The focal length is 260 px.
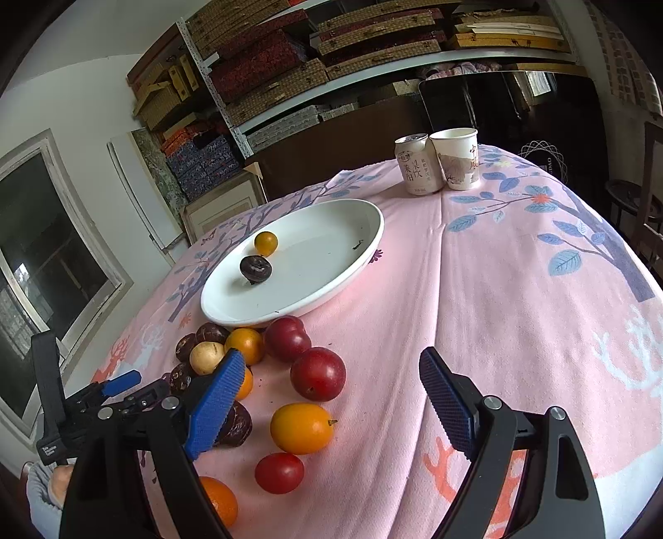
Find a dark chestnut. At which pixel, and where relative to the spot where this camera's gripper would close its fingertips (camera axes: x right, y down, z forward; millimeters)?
(256, 268), offset (-97, -54, 181)

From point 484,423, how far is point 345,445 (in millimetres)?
104

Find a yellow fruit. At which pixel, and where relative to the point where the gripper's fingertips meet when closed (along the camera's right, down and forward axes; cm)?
[265, 243], offset (-9.9, -9.4, 23.0)

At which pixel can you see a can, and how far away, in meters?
(417, 166), 0.331 meters

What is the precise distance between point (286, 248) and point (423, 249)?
211 millimetres

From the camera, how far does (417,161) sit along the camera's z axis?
1.065ft

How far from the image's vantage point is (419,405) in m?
0.140

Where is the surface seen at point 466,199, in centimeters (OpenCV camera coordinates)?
(17.8, -11.1, 29.6)

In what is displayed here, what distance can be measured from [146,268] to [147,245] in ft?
0.466

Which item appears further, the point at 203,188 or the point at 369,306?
the point at 203,188

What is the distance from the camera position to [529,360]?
0.122 m

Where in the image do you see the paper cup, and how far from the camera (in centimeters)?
(455, 160), 29.4 centimeters

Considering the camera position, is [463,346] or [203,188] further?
[203,188]

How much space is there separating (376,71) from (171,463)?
49.06 inches

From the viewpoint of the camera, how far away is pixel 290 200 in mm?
573

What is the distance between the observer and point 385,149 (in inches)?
39.31

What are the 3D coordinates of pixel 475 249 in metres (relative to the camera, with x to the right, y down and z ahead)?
(0.137, -0.033, 0.220)

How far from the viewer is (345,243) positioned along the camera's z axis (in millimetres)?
322

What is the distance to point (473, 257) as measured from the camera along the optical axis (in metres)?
0.214

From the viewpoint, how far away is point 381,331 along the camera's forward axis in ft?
0.663
